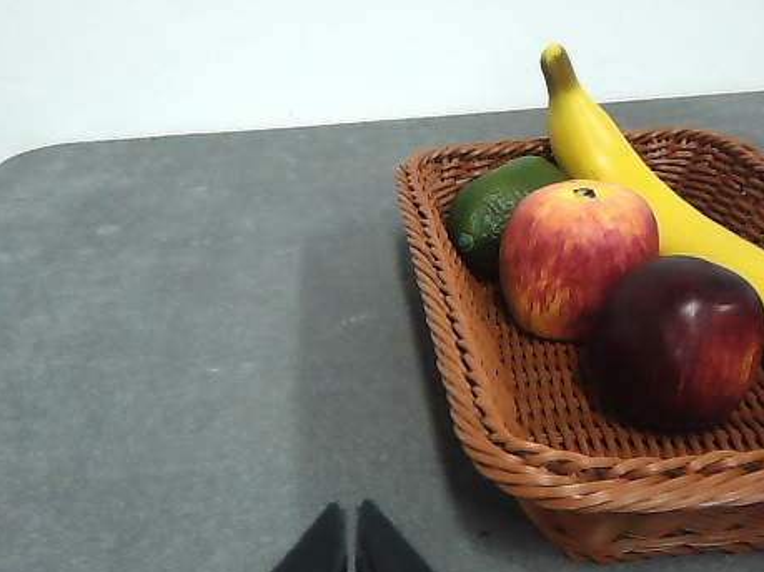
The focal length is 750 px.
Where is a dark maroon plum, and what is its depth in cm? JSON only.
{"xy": [679, 341], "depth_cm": 26.7}
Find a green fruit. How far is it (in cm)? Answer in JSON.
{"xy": [498, 212], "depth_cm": 38.1}
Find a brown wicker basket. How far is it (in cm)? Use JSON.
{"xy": [590, 479], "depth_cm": 21.3}
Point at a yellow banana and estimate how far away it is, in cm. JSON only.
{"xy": [696, 233], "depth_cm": 35.4}
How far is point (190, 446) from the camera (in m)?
0.322
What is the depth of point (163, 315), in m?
0.418
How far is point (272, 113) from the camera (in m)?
0.699
